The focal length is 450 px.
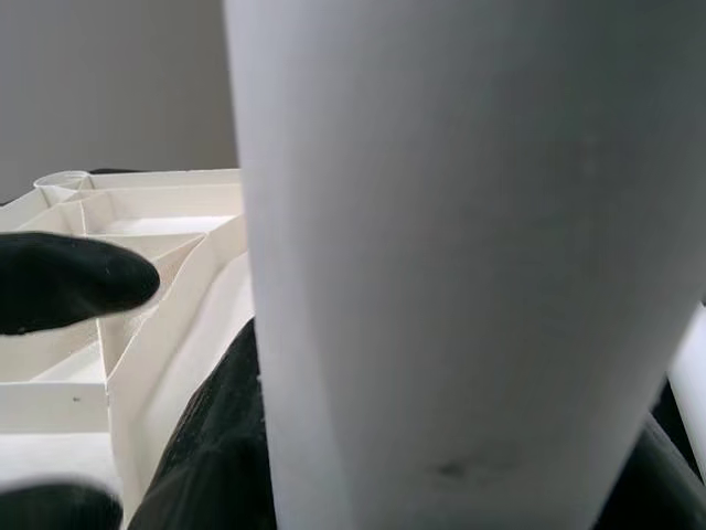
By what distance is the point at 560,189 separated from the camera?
0.047 metres

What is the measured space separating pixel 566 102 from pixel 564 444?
45 millimetres

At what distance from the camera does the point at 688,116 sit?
0.046 meters

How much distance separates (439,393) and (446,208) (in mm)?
24

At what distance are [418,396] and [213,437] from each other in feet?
0.097

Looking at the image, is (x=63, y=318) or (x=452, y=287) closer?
(x=452, y=287)

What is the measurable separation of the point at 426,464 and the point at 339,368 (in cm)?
1.9

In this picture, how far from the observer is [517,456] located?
61 millimetres

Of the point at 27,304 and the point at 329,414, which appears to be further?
the point at 27,304

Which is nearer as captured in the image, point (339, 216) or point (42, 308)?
point (339, 216)

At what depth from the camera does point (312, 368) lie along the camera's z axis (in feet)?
0.199

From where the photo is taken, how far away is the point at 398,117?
47 millimetres

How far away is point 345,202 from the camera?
5.1 centimetres

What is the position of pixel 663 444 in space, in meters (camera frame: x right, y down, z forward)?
(0.047, 0.028, 0.068)

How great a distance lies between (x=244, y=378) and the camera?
7.1 centimetres

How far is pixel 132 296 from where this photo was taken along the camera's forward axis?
0.131m

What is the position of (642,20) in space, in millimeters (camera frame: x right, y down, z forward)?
(28, -23, 42)

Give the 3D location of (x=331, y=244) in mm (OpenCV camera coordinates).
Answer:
(-2, -2, 54)

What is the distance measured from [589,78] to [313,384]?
0.048 meters

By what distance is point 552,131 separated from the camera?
4.5 cm
